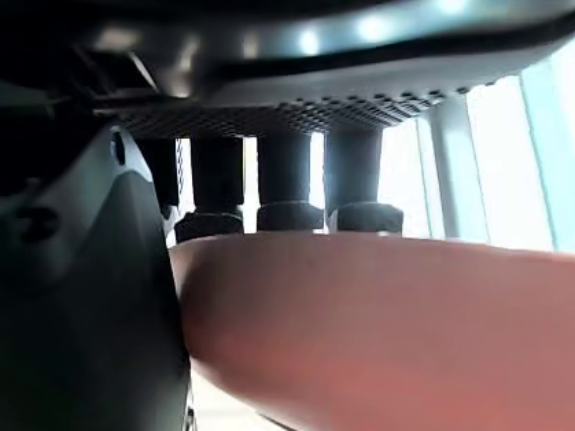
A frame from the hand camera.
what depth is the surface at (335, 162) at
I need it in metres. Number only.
0.118
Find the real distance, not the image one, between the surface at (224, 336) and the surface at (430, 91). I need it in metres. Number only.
0.055
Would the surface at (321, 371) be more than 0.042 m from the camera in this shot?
Yes.
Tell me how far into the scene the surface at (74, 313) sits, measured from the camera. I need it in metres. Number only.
0.047
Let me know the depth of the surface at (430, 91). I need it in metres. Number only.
0.073
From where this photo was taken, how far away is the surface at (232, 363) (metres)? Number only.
0.073
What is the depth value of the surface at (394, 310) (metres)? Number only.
0.060
